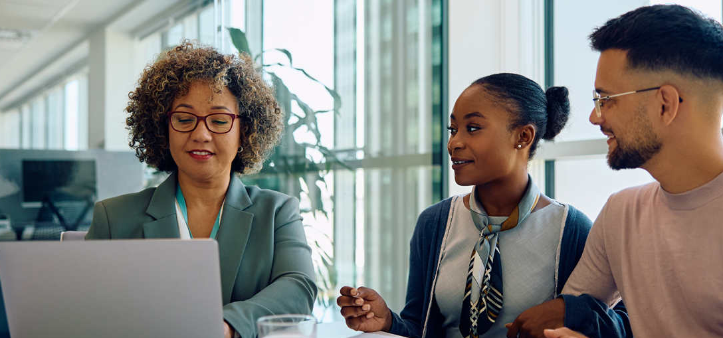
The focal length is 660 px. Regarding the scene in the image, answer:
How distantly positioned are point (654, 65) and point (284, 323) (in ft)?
3.06

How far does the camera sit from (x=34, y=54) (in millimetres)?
2866

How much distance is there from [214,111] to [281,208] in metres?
0.33

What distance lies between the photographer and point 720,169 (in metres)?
1.29

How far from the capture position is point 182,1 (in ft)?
10.2

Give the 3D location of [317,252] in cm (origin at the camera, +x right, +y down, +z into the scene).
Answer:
(-22, 42, 335)

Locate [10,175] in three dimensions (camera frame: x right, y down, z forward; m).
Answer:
(-1.39, 0.03, 2.74)

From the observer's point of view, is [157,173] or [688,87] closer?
[688,87]

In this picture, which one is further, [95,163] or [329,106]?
[329,106]

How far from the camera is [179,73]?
6.29 ft

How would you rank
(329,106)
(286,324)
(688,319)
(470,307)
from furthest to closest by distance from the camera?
(329,106), (470,307), (688,319), (286,324)

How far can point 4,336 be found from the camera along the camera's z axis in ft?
8.88

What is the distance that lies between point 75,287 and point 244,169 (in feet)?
3.44

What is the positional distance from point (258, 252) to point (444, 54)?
222 centimetres

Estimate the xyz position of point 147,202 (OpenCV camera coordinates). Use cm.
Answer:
(-56, 9, 177)

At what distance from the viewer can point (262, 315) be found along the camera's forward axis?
4.63 feet

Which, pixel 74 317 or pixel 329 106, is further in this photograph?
pixel 329 106

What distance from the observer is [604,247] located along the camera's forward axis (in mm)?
1514

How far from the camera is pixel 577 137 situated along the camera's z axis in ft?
10.2

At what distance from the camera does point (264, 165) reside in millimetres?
3244

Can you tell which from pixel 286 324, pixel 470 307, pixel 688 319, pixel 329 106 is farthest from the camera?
pixel 329 106

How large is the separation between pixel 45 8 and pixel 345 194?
160 centimetres

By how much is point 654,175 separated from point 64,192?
7.69 feet
